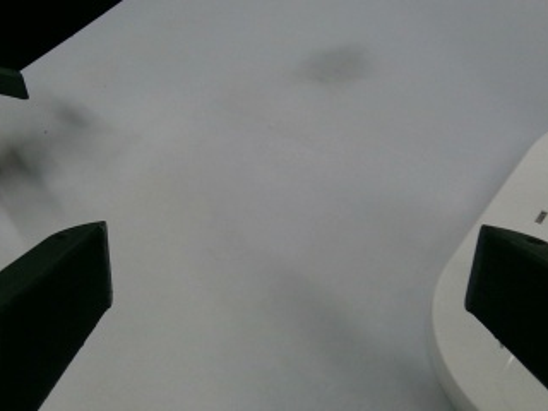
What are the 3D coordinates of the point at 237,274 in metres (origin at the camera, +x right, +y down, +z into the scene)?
(-0.023, 0.044, 0.234)

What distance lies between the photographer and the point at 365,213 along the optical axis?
23.6 centimetres

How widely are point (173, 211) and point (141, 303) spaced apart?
2.87 inches

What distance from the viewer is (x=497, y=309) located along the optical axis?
8.7 cm

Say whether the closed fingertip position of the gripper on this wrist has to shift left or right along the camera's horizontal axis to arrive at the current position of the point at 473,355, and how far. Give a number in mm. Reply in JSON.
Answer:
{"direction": "right", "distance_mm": 77}

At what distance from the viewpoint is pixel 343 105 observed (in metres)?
0.297

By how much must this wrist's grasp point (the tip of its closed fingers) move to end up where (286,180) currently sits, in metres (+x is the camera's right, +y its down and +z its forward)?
(0.007, -0.024, 0.155)

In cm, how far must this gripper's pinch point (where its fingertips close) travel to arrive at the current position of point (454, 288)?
10.1

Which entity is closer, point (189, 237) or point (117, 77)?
point (189, 237)

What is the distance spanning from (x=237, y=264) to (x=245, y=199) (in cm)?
5.1

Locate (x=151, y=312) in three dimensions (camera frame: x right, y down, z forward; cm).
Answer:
(-7.9, 6.9, 23.4)

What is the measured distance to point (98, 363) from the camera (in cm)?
22.2

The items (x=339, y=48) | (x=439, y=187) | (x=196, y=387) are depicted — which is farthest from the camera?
(x=339, y=48)

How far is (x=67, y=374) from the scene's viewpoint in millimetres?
223

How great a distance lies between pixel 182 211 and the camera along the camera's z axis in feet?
0.908

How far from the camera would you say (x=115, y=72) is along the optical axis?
43.0 centimetres

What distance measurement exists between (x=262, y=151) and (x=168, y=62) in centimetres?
20.0

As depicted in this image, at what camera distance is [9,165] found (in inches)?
14.77

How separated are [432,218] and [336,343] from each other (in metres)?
0.092

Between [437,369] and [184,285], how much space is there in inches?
5.92

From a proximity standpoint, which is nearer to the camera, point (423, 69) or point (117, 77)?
point (423, 69)

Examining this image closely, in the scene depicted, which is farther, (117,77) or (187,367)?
(117,77)

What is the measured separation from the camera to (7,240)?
0.308 metres

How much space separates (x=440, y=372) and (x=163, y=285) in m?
0.167

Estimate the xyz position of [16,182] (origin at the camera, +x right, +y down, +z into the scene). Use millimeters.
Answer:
(-258, -23, 354)

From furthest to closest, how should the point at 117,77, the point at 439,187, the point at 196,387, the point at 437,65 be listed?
the point at 117,77
the point at 437,65
the point at 439,187
the point at 196,387

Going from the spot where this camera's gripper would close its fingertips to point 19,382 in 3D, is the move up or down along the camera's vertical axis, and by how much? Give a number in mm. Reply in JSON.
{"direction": "down", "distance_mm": 23}
